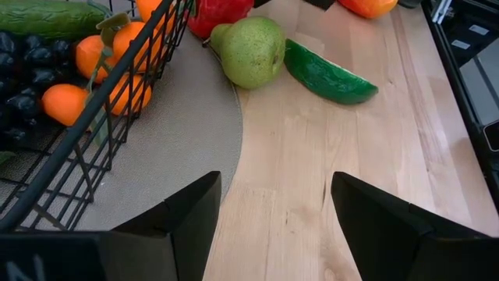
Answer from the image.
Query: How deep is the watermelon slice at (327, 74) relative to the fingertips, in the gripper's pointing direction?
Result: 229 mm ahead.
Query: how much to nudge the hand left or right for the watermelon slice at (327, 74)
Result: Just about 84 mm right.
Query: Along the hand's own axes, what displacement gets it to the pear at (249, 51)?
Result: 13 mm left, 56 mm up and 178 mm forward in the gripper frame.
